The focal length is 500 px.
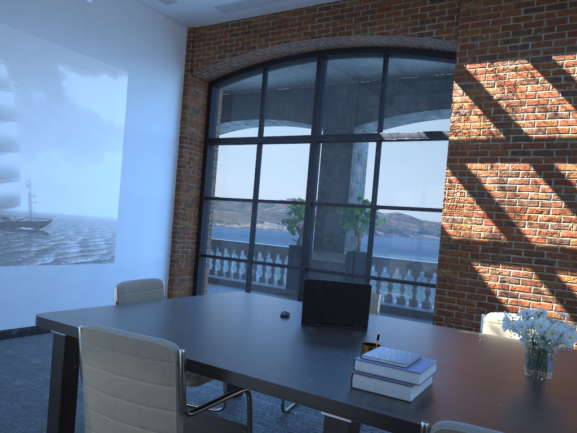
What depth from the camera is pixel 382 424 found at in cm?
160

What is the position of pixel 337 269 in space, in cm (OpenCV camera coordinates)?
(61, 41, 614)

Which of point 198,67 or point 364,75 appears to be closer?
point 364,75

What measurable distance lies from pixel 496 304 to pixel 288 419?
7.77ft

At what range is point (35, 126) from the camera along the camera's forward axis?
5.19m

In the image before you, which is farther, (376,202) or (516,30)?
(376,202)

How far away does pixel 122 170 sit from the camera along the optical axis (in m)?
6.17

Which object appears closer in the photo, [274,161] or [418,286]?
[418,286]

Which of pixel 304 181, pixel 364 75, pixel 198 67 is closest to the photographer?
pixel 364 75

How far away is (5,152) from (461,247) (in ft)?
15.1

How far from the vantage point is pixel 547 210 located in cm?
451

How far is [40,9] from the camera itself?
5.14 metres

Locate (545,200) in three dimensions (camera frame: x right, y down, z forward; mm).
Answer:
(2326, -326, 4525)

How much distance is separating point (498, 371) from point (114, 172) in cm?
509

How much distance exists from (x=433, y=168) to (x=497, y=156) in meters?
0.88

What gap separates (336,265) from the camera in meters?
6.15

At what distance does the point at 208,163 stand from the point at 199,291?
1854 mm

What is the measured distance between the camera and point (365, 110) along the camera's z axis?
6.00 m

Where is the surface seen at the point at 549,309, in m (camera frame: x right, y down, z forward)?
(2.34, 0.65, 4.49)

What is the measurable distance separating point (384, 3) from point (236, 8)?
1.84 m

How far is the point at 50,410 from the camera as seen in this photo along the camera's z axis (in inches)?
105

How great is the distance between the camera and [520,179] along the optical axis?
15.2 ft

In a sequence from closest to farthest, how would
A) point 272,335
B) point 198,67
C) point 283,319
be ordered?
point 272,335
point 283,319
point 198,67
